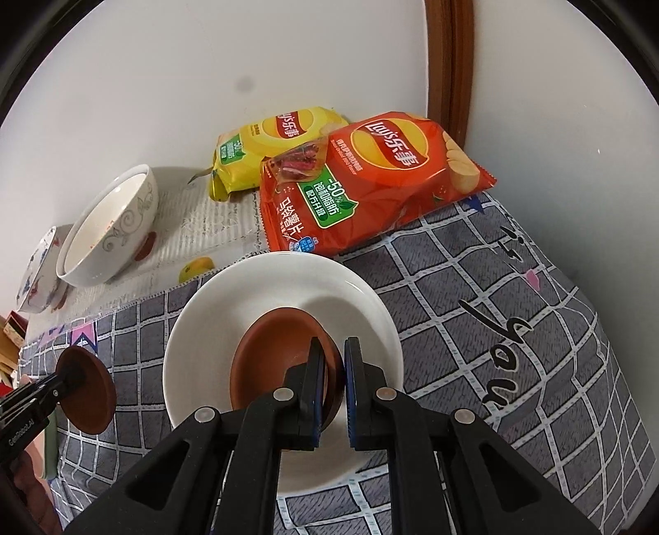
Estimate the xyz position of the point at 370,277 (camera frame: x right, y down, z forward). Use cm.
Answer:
(2.7, -0.2, 19.2)

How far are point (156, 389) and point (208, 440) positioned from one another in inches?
6.31

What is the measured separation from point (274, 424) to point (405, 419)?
0.127 feet

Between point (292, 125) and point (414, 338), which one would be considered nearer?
point (414, 338)

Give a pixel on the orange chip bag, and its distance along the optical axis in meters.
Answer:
(370, 185), 0.171 meters

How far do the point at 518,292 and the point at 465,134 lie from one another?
0.341 m

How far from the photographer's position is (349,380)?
88 mm

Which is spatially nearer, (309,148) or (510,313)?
(510,313)

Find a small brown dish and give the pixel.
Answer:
(284, 362)

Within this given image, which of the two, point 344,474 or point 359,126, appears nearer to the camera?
point 344,474

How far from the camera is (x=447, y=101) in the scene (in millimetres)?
312

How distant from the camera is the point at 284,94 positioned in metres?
0.287

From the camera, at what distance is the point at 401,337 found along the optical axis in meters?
0.159

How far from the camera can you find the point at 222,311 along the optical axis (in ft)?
0.455

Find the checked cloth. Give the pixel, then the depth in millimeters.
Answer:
(514,329), 139 millimeters

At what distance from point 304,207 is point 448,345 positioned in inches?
5.28

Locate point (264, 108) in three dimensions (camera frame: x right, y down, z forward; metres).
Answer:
(-0.100, -0.249, 0.295)

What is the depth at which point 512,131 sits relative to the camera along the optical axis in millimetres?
249

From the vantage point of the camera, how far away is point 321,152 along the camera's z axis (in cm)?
18.0

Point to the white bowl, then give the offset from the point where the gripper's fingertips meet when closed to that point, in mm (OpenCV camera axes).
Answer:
(205, 350), offset (-76, 4, 2)

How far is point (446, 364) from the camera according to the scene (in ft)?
0.468
